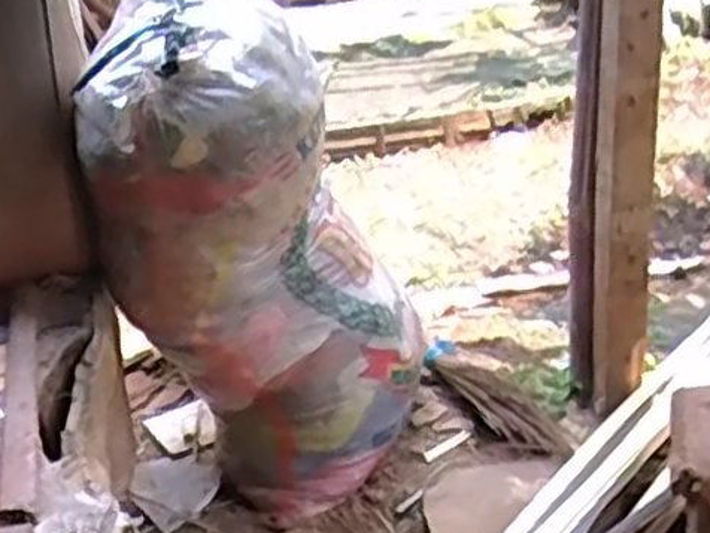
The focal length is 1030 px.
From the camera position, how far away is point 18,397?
95.2 cm

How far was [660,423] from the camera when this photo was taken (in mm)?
1403

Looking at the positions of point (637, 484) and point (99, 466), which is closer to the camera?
point (99, 466)

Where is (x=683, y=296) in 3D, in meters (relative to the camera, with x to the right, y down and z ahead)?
(0.718, 0.065, 2.240)

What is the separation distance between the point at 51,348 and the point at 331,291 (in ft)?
1.262

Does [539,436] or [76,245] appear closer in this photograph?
[76,245]

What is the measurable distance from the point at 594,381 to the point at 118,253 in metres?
0.757

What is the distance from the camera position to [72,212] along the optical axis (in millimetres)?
1192

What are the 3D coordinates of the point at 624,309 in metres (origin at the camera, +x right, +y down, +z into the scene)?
(0.387, 0.062, 1.477)

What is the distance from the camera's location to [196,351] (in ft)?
4.155

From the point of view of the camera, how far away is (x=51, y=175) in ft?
3.833

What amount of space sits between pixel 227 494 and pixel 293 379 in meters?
0.186

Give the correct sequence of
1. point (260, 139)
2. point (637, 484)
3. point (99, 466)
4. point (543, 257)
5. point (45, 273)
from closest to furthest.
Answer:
point (99, 466) → point (260, 139) → point (45, 273) → point (637, 484) → point (543, 257)

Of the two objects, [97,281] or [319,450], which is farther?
[319,450]

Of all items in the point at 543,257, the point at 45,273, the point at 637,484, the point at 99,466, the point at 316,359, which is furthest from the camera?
the point at 543,257

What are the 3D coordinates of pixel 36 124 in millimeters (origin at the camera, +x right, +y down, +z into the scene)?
(-355, -158, 1148)

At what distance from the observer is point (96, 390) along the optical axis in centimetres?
106.7

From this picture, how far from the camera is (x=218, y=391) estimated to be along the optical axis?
1.304 metres

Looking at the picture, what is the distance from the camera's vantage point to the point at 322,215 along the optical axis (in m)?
1.336

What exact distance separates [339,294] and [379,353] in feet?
0.314

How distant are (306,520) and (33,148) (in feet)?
1.880

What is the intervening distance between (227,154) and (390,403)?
44.6 cm

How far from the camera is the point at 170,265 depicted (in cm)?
117.3
